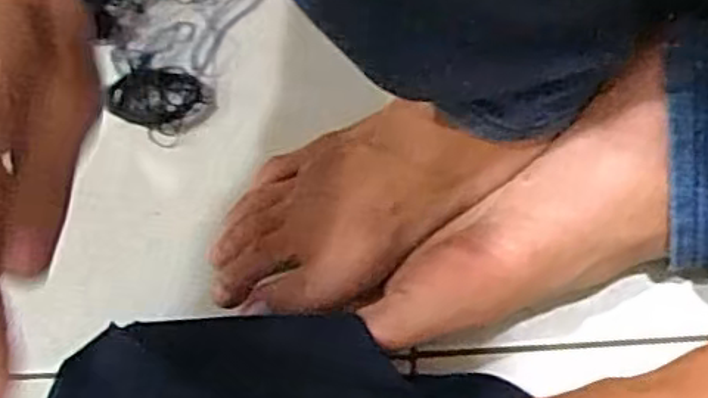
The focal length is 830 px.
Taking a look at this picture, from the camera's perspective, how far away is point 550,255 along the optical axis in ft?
1.16

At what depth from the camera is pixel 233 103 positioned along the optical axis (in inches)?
18.94

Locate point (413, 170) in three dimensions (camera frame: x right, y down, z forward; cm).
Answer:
(2.8, -1.3, 37.6)

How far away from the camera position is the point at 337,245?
37.7 cm

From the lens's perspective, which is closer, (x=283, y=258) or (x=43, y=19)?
(x=43, y=19)

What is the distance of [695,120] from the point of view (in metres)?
0.35

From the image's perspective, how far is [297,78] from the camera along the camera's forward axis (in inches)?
19.11

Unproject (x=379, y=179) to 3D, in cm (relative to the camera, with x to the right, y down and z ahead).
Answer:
(1.3, -0.9, 38.3)

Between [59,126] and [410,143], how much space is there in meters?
0.15

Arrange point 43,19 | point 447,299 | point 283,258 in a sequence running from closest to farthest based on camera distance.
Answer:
1. point 43,19
2. point 447,299
3. point 283,258

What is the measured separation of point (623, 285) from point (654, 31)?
4.71 inches

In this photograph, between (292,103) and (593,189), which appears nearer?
(593,189)

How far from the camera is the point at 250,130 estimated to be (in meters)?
0.47

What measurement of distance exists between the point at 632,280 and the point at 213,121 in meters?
0.24

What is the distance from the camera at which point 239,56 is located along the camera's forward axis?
0.50m

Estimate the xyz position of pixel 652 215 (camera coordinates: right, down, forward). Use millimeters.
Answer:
(135, 7, 360)

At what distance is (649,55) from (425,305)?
0.493ft

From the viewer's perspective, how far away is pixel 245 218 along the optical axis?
0.41m

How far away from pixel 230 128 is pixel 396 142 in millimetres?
120

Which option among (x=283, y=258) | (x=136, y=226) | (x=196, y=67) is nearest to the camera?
(x=283, y=258)

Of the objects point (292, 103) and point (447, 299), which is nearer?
point (447, 299)

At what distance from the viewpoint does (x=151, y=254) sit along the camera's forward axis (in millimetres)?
430

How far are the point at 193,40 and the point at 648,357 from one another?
317 mm
